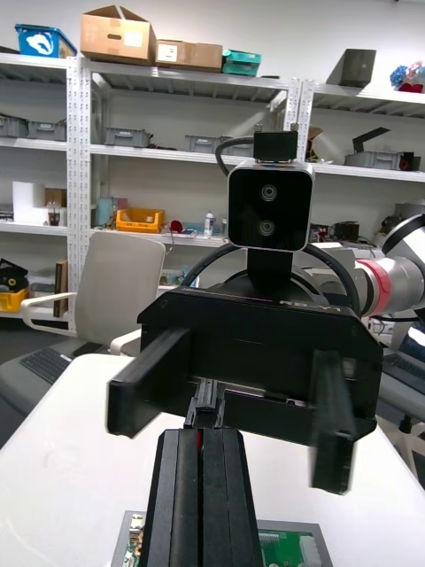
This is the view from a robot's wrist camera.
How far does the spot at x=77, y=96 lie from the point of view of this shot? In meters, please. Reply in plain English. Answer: From where the picture was taken, the spot at x=77, y=96 is about 2.33 meters away.
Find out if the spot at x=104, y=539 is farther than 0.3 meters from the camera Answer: yes
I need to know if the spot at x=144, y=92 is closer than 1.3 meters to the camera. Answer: no
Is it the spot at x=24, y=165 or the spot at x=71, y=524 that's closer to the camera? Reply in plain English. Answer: Measured from the camera, the closer of the spot at x=24, y=165 and the spot at x=71, y=524 is the spot at x=71, y=524.
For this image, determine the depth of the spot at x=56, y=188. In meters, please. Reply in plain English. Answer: The depth at the spot at x=56, y=188 is 2.83 meters.
